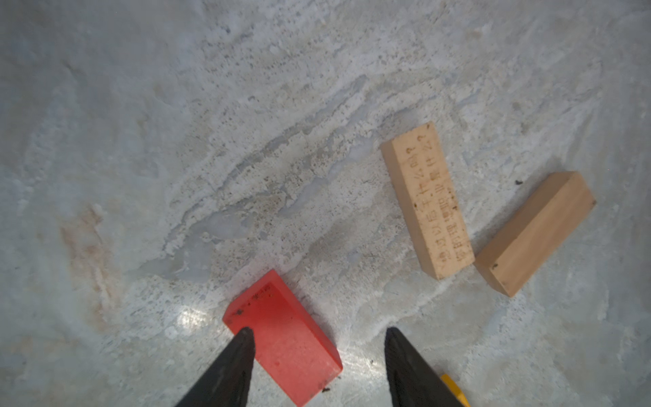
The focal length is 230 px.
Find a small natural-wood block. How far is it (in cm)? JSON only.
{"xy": [414, 157], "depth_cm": 11.2}
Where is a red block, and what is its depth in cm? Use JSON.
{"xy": [297, 355], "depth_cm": 11.2}
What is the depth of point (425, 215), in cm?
11.6
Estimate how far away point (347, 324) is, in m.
0.130
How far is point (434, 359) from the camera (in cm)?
14.2
